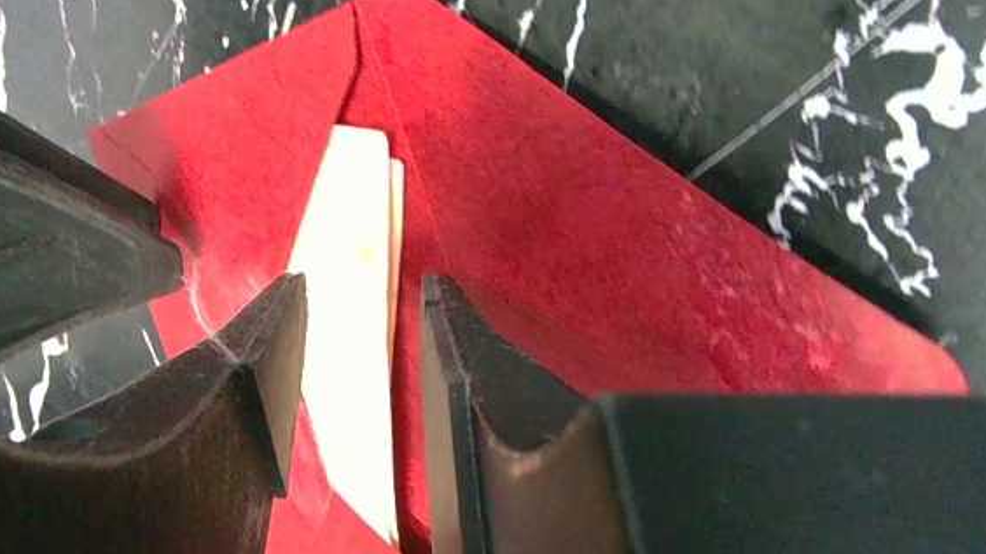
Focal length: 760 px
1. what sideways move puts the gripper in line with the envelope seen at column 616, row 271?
Right: 0.05 m
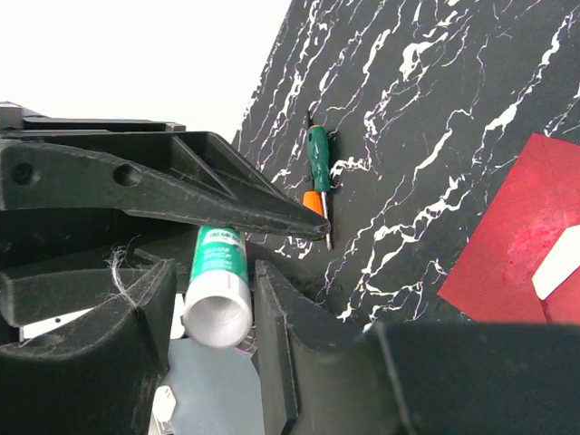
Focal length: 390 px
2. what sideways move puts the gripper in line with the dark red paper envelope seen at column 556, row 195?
Right: 0.26 m
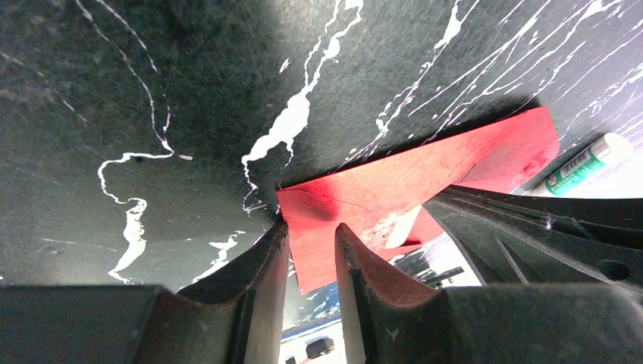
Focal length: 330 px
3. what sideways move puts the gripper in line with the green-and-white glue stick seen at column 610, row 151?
Right: 0.21 m
